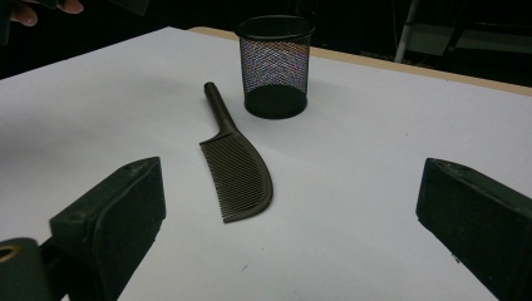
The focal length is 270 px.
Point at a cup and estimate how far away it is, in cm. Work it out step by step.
Position in the image: (276, 90)
Opposite edges: (241, 67), (308, 67)
Span in the image = 308 - 241 = 67 px
Physical span ≈ 7.6 cm
Distance = focal length × physical span / span in the image = 270 × 7.6 / 67 = 30.6 cm
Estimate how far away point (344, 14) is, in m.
1.85
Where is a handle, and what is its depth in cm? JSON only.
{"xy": [226, 123], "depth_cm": 30.5}
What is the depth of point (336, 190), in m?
0.24
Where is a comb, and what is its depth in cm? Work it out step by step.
Position in the image: (237, 166)
Opposite edges: (206, 156), (250, 143)
Span in the image = √((250 - 206)² + (156 - 143)²) = 46 px
Physical span ≈ 4.7 cm
Distance = focal length × physical span / span in the image = 270 × 4.7 / 46 = 27.6 cm
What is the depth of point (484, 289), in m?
0.17
